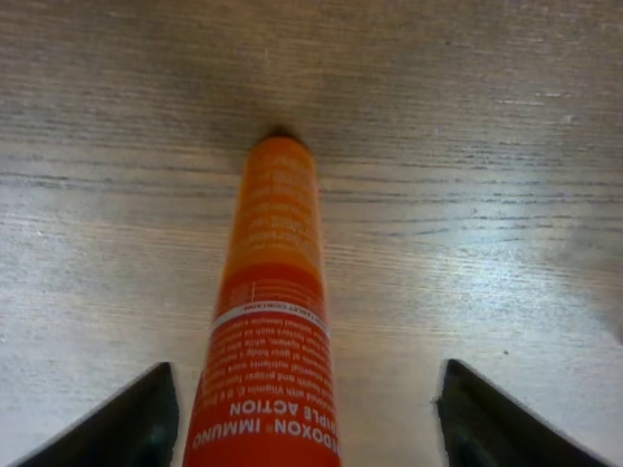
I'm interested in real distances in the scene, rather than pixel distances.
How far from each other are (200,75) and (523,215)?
0.467 feet

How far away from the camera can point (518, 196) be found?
0.17m

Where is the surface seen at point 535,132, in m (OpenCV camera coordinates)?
(0.085, -0.038, 0.159)

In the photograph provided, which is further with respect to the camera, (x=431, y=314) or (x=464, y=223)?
(x=431, y=314)

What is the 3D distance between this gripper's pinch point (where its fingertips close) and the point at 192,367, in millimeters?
156

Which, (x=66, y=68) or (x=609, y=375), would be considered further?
(x=609, y=375)

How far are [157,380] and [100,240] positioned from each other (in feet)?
0.40

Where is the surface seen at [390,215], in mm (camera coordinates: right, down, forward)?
(33, -7, 180)

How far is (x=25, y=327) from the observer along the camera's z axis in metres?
0.21

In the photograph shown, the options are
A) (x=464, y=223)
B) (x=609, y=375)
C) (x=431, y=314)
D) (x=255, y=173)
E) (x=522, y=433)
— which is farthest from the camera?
(x=609, y=375)

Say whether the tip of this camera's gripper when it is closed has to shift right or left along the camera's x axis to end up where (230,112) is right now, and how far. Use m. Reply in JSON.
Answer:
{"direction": "left", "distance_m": 0.029}

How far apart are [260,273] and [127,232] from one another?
11.1 centimetres

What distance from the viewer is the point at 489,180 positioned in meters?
0.17

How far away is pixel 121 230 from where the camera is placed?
0.594 ft

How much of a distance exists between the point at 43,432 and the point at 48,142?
20.6cm

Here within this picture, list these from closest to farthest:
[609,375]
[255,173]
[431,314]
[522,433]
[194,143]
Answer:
[522,433] < [255,173] < [194,143] < [431,314] < [609,375]

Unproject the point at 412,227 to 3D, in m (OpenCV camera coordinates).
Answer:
(0.044, -0.003, 0.183)

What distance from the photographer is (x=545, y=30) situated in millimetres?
141

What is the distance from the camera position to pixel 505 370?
240 millimetres

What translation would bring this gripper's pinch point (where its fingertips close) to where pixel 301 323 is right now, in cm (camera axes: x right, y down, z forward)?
(-0.1, -1.6, -1.0)

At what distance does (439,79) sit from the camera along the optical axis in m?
0.15

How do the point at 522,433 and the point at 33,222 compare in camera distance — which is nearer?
the point at 522,433

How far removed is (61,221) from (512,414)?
180 mm

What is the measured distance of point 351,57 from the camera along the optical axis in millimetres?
144

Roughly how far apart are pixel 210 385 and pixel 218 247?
0.384ft

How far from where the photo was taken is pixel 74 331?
21.4cm

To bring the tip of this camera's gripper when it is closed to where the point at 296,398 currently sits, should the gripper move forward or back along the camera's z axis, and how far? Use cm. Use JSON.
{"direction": "back", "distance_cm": 2.5}
